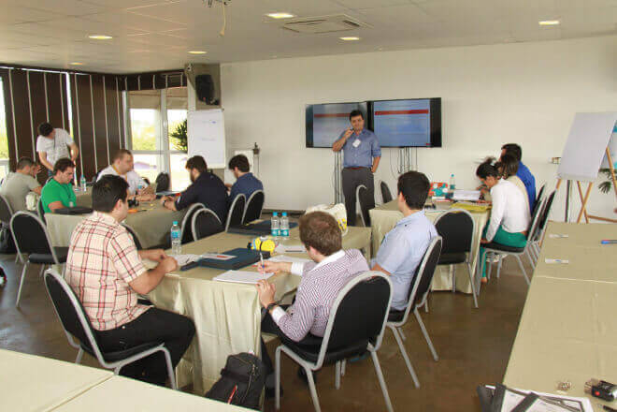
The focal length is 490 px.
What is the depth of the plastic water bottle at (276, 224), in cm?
346.9
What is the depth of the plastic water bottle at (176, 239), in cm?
311.5
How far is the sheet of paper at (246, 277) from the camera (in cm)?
250.2
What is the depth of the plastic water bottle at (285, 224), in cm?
353.7
